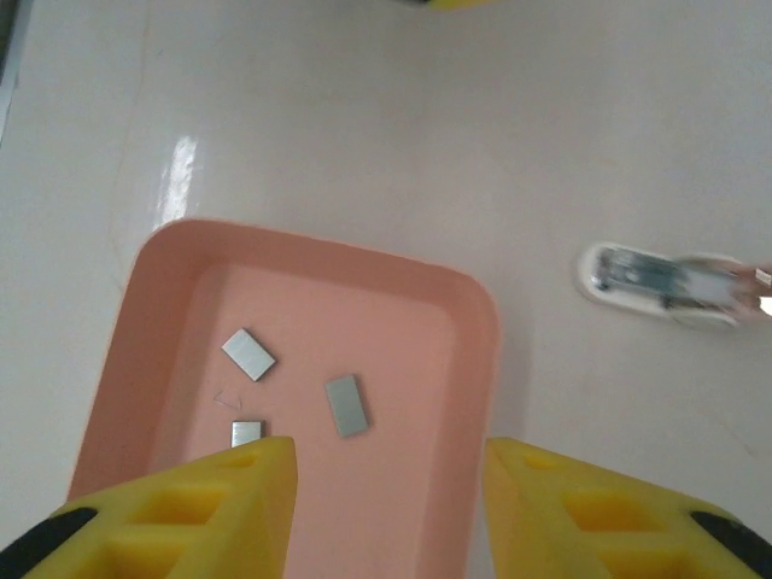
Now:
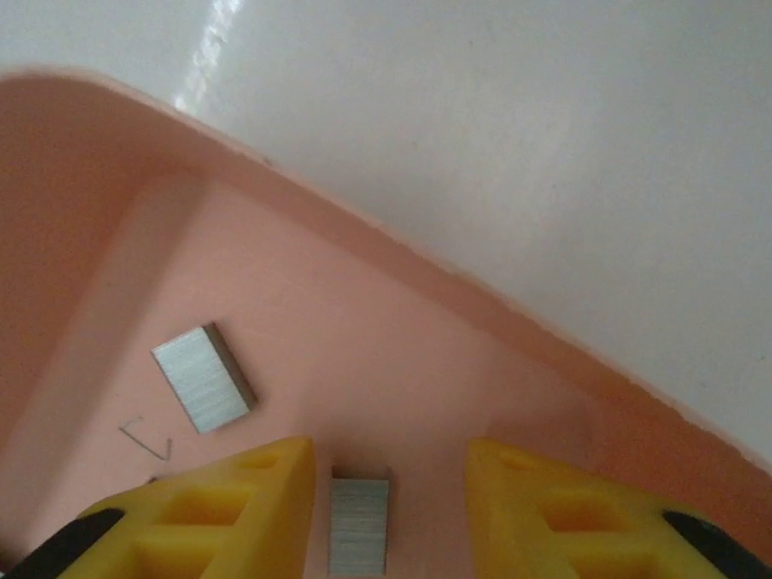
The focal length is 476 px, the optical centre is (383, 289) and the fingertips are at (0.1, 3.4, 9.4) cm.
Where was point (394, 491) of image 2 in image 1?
[362, 383]
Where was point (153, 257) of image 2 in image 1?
[212, 306]
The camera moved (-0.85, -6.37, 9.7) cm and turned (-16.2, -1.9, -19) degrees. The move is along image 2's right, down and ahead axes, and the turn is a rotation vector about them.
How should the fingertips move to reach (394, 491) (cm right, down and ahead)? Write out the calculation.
In image 1: (362, 383)
Lens distortion: small
With the camera's turn undone = (362, 383) rotated by (16.2, 1.9, 19) degrees = (371, 240)
Parallax in y = 240 − 491 = -251 px
Pixels from centre = 240 − 289 = -49 px
Depth = (focal length × move down − pixels from centre × move ahead) / parallax = (476 × (-6.37) − (-49) × 9.7) / (-251) = (-3032.12 − (-475.3)) / (-251) = -2556.82 / (-251) = 10.2 cm
Right of the camera = (x − centre x) × depth / focal length = (394 − 383) × 10.2 / 476 = 0.2 cm
Down from the camera = (y − centre y) × depth / focal length = (491 − 289) × 10.2 / 476 = 4.3 cm
From the fingertips = (right, down, depth) − fingertips = (0.2, 4.3, 10.2) − (0.1, 3.4, 9.4) = (0.1, 0.9, 0.8) cm
Is that point where the fingertips would close? maybe
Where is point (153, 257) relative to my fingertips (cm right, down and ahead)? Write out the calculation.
In image 1: (212, 306)
Lens distortion: small
With the camera's turn undone = (212, 306) rotated by (16.2, 1.9, 19) degrees = (249, 115)
Parallax in y = 115 − 257 = -142 px
Pixels from centre = 115 − 289 = -174 px
Depth = (focal length × move down − pixels from centre × move ahead) / parallax = (476 × (-6.37) − (-174) × 9.7) / (-142) = (-3032.12 − (-1687.8)) / (-142) = -1344.32 / (-142) = 9.5 cm
Right of the camera = (x − centre x) × depth / focal length = (153 − 383) × 9.5 / 476 = -4.6 cm
Down from the camera = (y − centre y) × depth / focal length = (257 − 289) × 9.5 / 476 = -0.6 cm
From the fingertips = (right, down, depth) − fingertips = (-4.6, -0.6, 9.5) − (0.1, 3.4, 9.4) = (-4.7, -4.0, 0.1) cm
Is that point where the fingertips would close? no
